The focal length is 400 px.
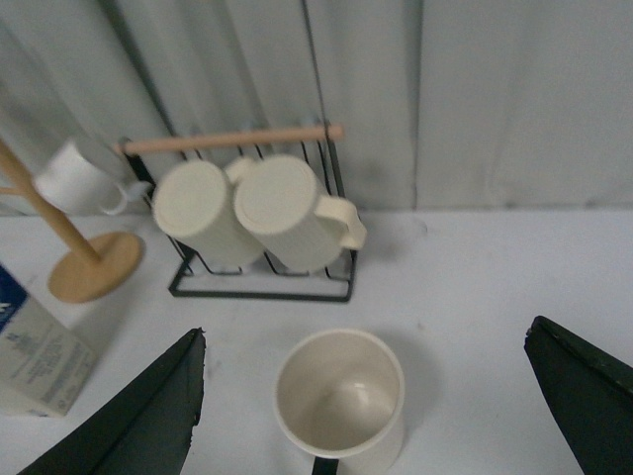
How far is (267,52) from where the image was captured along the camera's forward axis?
36.7 cm

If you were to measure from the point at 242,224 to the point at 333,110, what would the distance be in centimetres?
16.2

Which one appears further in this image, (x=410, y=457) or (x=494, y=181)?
(x=494, y=181)

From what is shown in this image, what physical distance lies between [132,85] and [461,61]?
1.131 feet

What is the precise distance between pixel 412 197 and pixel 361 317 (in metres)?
0.176

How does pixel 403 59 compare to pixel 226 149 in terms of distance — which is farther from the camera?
pixel 226 149

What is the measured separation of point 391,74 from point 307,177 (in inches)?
5.40

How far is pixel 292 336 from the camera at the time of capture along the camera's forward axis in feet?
1.374

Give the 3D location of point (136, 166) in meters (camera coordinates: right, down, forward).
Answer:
(-0.196, -0.082, 0.427)

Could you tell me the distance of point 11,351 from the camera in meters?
0.340

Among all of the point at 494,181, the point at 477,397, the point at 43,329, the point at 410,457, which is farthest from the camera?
the point at 494,181

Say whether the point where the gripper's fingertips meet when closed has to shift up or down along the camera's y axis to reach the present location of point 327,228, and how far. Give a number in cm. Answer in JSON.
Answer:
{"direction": "up", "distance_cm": 3.5}

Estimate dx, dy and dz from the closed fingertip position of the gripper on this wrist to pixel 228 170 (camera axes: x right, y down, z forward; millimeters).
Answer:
(-89, -89, 263)

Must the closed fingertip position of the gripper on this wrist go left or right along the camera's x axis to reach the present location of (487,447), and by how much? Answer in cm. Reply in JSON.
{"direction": "right", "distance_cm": 12.7}

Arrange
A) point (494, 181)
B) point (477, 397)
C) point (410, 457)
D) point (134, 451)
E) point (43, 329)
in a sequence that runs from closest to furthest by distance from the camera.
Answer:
point (134, 451) → point (410, 457) → point (477, 397) → point (43, 329) → point (494, 181)

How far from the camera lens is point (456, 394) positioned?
0.344m

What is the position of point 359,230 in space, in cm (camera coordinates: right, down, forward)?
(4.0, -1.1, 37.0)

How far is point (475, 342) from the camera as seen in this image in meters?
0.376

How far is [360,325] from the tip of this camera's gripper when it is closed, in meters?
0.323

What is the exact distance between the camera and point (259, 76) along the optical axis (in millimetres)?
388

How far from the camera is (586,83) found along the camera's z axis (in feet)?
1.133

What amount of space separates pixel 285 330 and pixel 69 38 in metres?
0.372

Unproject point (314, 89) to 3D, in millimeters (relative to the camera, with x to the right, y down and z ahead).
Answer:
(-3, -151, 387)

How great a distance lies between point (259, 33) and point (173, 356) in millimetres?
343

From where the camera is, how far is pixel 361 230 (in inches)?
14.61

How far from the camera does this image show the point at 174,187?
360 mm

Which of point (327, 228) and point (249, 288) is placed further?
point (249, 288)
